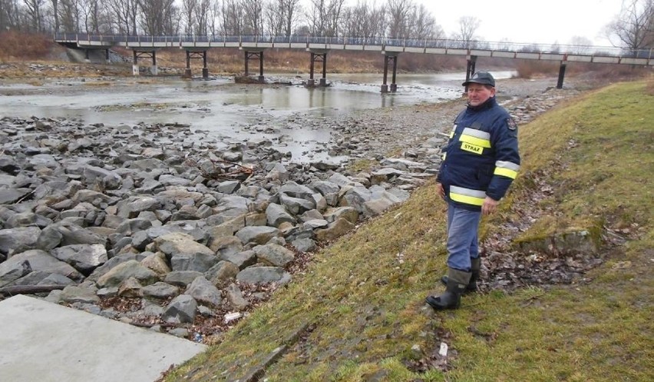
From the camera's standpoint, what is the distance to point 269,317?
536cm

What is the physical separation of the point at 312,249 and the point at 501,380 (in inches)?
209

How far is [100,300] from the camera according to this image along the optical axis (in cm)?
647

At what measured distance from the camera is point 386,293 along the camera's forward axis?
486 cm

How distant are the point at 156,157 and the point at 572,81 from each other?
177 ft

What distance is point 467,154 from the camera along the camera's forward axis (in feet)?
13.0

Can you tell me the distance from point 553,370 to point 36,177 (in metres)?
13.4

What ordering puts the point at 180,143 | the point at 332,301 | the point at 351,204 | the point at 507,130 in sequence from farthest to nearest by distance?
the point at 180,143
the point at 351,204
the point at 332,301
the point at 507,130

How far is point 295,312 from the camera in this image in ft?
17.3

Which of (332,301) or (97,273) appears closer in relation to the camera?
(332,301)

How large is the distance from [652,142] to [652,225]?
16.9 feet

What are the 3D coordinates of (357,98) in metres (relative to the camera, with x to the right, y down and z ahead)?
(2.81, -8.54, 43.59)

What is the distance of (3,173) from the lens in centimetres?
1317

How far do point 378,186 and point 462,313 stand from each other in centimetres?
805

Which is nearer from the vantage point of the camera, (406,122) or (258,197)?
(258,197)

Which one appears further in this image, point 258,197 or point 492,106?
point 258,197

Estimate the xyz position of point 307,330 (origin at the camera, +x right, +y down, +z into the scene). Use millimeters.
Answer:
(-189, 1348, 4535)

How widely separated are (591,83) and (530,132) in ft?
129

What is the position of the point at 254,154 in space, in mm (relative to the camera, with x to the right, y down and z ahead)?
(-2679, -1361, 17359)

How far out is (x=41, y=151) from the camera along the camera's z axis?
52.7 feet

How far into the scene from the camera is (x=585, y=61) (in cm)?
4900

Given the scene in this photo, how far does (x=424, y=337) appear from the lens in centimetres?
361

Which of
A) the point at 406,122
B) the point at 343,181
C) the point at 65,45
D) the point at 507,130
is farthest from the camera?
the point at 65,45
